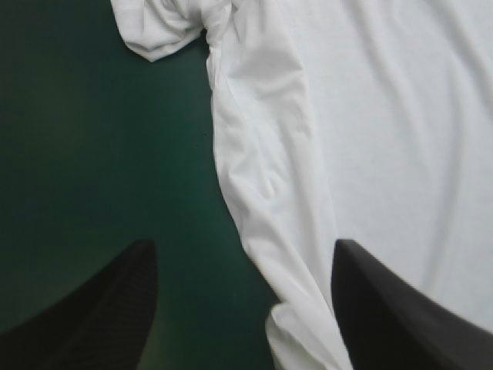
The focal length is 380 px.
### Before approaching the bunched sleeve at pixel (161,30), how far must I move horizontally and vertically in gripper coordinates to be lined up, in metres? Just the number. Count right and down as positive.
[-0.082, -0.063]

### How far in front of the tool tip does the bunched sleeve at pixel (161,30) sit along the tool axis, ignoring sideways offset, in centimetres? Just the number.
31.2

